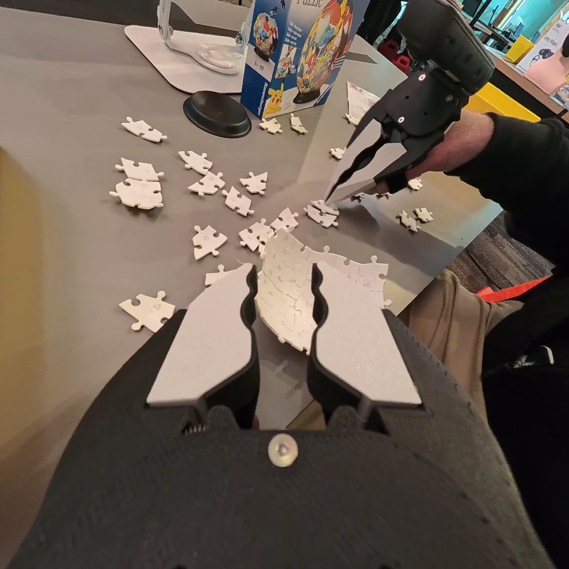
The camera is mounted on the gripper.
**Question:** Distance between the grey table at (61, 261) and the black oval stand at (217, 113) please
**Answer:** 10.2 inches

**Question:** Tell me the distance from the viewpoint to the white mat at (172, 61).
**Answer:** 13.9 inches

**Question:** The grey table at (61, 261) vs the printed puzzle box at (295, 58): is the first one nearer the camera?
**Answer:** yes

**Question:** How far does the dark-sleeved forearm at (514, 160) lie from the point of view of this shot?
**Answer:** 11.0 inches

**Question:** Give the depth of the black oval stand at (217, 113) relative to the camera.
**Answer:** 12.3 inches

